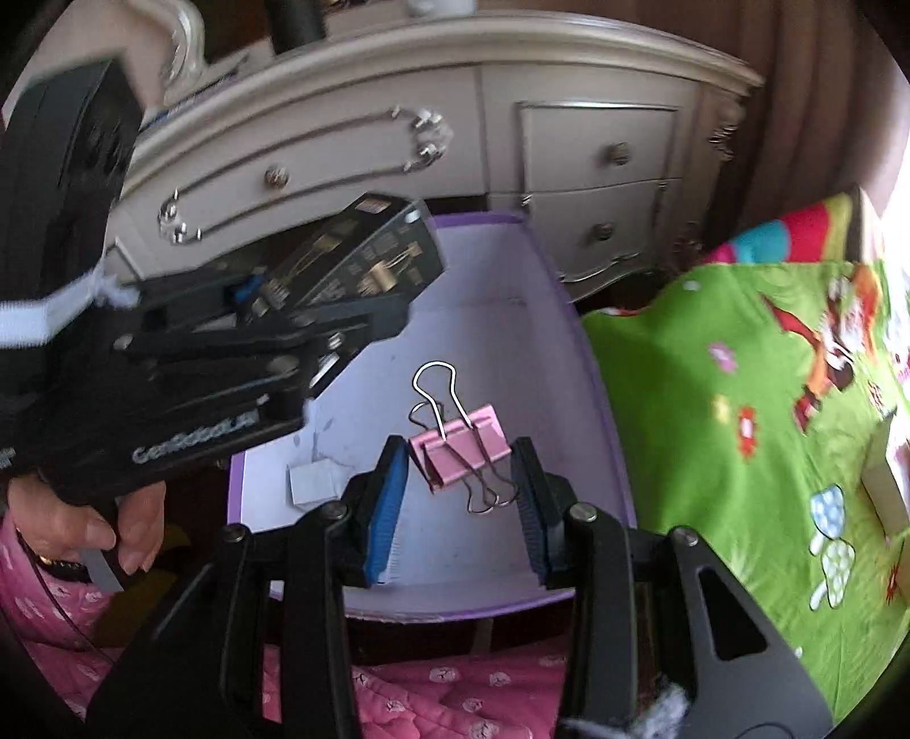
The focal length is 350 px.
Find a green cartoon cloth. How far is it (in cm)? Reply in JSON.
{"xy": [753, 386], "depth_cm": 16.7}
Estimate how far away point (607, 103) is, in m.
0.267
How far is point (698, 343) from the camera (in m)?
0.181
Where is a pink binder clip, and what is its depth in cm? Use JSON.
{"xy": [462, 447], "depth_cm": 11.4}
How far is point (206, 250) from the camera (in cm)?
35.5
